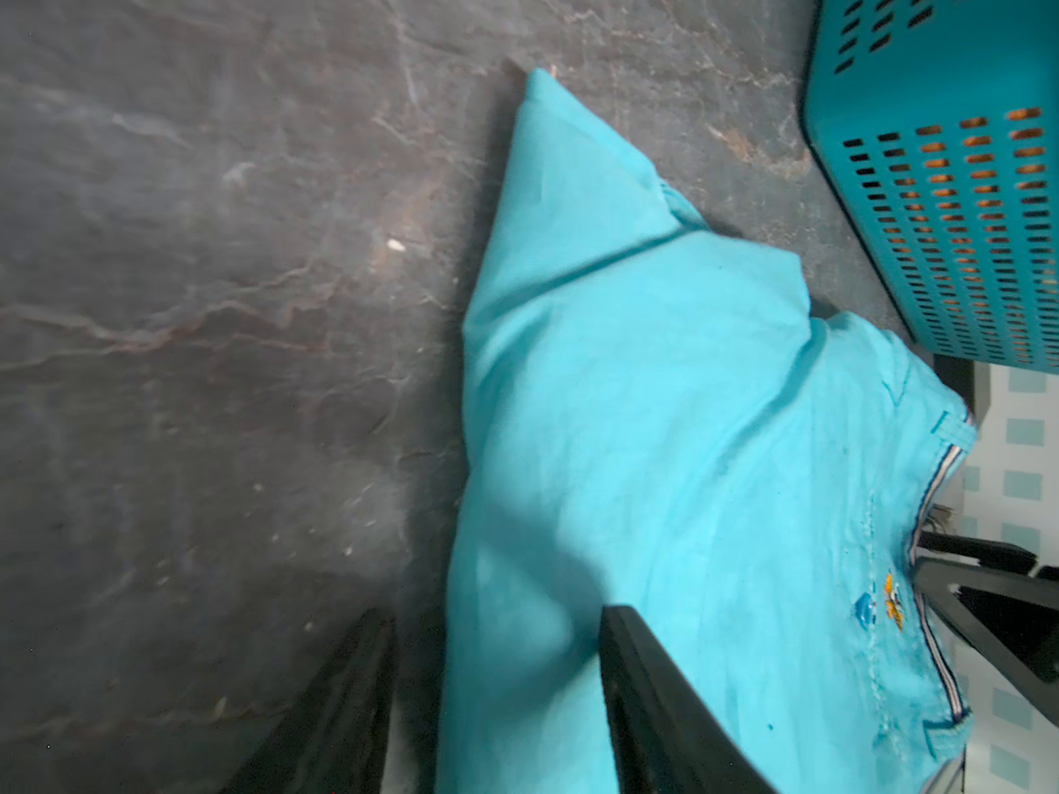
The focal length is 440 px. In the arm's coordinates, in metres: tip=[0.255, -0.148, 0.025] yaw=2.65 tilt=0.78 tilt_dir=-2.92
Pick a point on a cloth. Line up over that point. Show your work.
Cloth: at (715, 448)
Going straight down, the gripper lands at: (488, 637)
Offset right in the picture ~ 0.068 m
Offset up in the picture ~ 0.034 m
Picture right, in the arm's axes = (cos(yaw), sin(yaw)) = (cos(2.65), sin(2.65)) = (-0.882, 0.472)
Picture up, in the arm's axes = (-sin(yaw), cos(yaw)) = (-0.472, -0.882)
Move = offset right * picture right + offset up * picture up = 0.068 * (-0.882, 0.472) + 0.034 * (-0.472, -0.882) = (-0.076, 0.002) m
Target = tip + move = (0.255, -0.148) + (-0.076, 0.002) = (0.179, -0.146) m
Length of the move = sqrt((-0.076)**2 + 0.002**2) = 0.076 m
Lined up before moving (within 0.02 m)? 0.076 >= 0.02, so no
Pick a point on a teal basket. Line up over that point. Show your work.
Teal basket: at (957, 94)
Going straight down, the gripper lands at: (488, 637)
Offset right in the picture ~ 0.194 m
Offset up in the picture ~ 0.158 m
Picture right, in the arm's axes = (cos(yaw), sin(yaw)) = (cos(2.65), sin(2.65)) = (-0.882, 0.472)
Picture up, in the arm's axes = (-sin(yaw), cos(yaw)) = (-0.472, -0.882)
Move = offset right * picture right + offset up * picture up = 0.194 * (-0.882, 0.472) + 0.158 * (-0.472, -0.882) = (-0.246, -0.048) m
Target = tip + move = (0.255, -0.148) + (-0.246, -0.048) = (0.009, -0.196) m
Length of the move = sqrt((-0.246)**2 + (-0.048)**2) = 0.251 m
Lined up before moving (within 0.02 m)? 0.251 >= 0.02, so no
